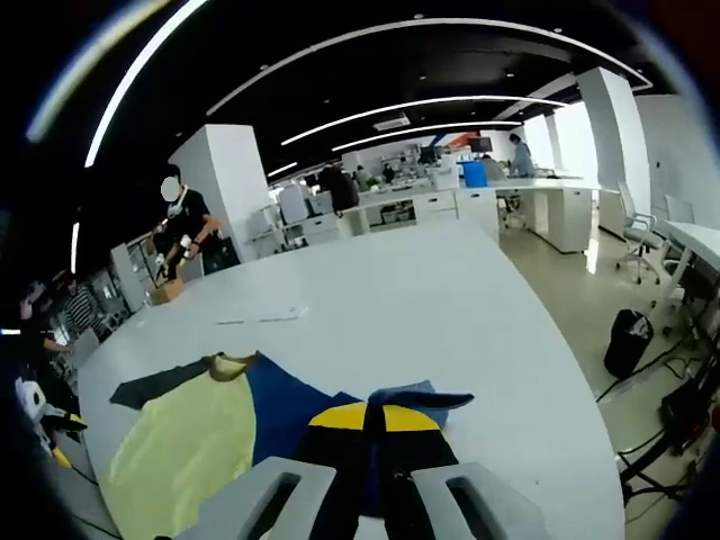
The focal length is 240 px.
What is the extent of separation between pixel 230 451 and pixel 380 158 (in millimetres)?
6479

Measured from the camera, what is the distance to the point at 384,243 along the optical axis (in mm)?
808

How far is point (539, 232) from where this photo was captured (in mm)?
2445

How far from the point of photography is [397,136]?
17.727 feet

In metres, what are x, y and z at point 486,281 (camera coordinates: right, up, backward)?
(0.229, 0.015, -0.425)

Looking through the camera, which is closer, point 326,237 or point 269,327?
point 269,327

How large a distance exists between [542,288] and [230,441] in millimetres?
2077

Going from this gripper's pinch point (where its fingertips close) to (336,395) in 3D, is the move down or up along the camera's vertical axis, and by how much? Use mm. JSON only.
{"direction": "down", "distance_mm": 72}

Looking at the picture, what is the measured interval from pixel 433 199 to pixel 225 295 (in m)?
1.908

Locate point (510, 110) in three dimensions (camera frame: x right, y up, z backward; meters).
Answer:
(3.501, 4.432, -3.864)

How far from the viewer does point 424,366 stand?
288 millimetres

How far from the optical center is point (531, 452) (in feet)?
0.459

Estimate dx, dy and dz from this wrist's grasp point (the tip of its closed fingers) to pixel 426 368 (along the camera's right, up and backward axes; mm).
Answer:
(62, -44, -156)

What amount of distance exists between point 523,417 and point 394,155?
21.118ft

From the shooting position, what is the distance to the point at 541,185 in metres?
1.835

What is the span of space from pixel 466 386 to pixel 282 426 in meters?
0.219

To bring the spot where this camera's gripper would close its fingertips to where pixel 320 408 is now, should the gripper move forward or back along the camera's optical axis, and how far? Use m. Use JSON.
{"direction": "forward", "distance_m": 0.127}

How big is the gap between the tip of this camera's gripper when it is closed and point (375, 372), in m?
0.181

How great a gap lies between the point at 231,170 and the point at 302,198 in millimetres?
1374

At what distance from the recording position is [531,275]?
1769 millimetres

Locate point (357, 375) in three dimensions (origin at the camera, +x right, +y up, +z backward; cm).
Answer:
(-1.5, -11.4, -30.3)

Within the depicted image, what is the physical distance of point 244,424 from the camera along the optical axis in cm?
24.2

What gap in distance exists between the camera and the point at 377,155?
5.542 metres

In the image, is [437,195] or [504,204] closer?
[437,195]

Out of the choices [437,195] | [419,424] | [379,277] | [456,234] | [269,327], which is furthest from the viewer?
[437,195]

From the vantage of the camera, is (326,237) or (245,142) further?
(245,142)

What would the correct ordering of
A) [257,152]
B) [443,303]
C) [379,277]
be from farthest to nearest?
1. [257,152]
2. [379,277]
3. [443,303]
